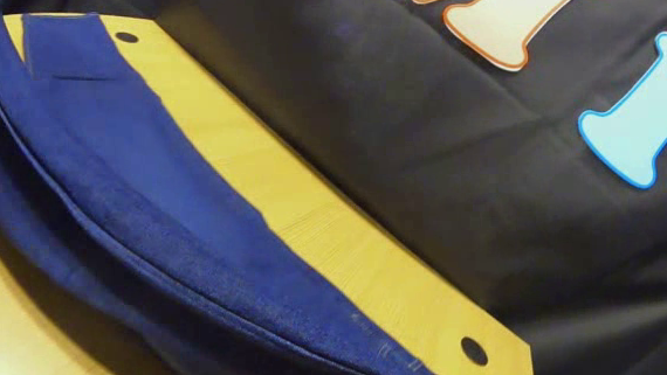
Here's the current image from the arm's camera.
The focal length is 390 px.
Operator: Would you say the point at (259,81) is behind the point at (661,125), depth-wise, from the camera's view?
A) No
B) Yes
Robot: B)
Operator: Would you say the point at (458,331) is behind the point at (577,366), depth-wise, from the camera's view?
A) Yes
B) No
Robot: B)
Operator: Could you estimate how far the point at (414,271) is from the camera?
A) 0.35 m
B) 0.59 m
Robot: B)
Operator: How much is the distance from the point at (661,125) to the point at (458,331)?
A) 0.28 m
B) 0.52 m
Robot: B)
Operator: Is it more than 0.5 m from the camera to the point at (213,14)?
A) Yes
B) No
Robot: A)
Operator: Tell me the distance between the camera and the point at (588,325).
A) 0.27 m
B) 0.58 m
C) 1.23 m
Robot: B)
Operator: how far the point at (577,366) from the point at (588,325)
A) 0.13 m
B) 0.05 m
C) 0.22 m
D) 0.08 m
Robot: A)
